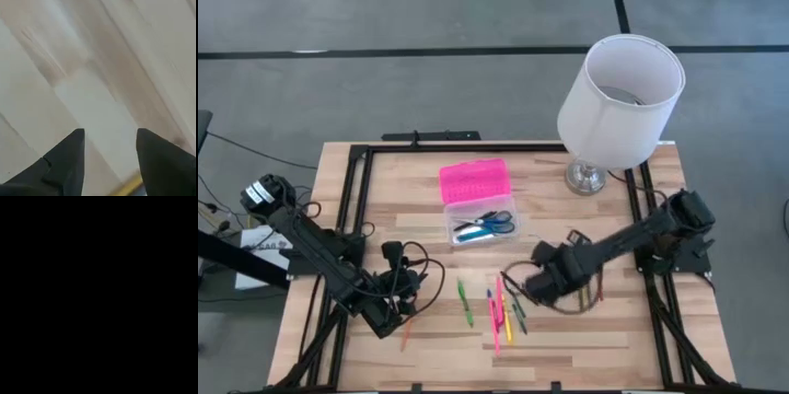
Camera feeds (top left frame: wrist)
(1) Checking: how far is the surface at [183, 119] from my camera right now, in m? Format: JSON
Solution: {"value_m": 0.235}
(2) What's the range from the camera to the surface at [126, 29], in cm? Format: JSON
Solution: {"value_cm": 20.8}
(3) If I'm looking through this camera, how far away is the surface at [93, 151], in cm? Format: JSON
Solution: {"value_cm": 20.4}
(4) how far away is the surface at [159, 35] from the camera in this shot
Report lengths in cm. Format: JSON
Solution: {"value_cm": 22.0}
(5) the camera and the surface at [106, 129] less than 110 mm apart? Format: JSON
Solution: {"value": false}
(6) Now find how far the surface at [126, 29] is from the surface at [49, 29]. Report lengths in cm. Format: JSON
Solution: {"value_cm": 6.9}
